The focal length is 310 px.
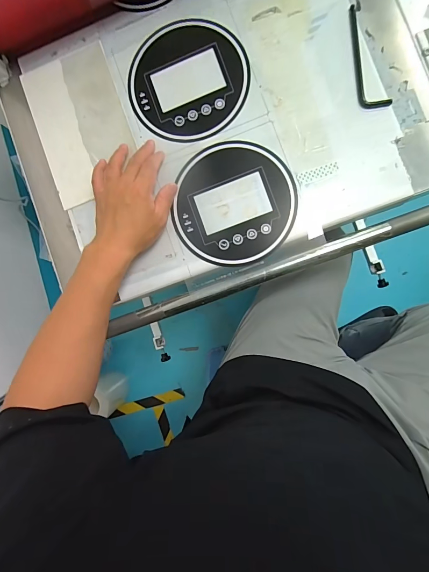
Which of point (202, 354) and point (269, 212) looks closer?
point (269, 212)

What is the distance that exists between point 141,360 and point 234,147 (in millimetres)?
912

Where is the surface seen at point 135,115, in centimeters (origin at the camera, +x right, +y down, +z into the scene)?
(-11.2, -24.1, 44.0)

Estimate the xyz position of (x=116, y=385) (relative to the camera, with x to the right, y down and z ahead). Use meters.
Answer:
(-0.352, 0.359, 1.117)

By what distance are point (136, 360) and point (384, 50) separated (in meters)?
1.076

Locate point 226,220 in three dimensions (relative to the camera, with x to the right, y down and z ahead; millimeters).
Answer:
(16, -89, 423)

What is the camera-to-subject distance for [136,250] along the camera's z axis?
1.270 feet

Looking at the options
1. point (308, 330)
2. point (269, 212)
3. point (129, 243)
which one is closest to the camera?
point (129, 243)

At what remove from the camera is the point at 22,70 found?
461 millimetres

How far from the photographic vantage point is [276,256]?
415 mm

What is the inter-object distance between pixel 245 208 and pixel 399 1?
0.331 meters

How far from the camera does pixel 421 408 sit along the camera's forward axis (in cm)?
47.8

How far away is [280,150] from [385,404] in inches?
15.82

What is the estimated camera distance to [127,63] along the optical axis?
0.443 meters

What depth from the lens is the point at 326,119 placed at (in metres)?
0.413

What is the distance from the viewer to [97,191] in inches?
16.03

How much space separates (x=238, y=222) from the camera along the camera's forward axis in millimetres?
422

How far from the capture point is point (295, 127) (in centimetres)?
41.4

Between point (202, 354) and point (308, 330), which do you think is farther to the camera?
point (202, 354)

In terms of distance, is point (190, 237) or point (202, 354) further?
point (202, 354)

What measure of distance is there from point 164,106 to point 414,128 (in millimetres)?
334

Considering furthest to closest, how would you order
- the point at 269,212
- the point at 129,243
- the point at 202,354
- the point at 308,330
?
1. the point at 202,354
2. the point at 308,330
3. the point at 269,212
4. the point at 129,243

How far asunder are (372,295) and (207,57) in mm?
925
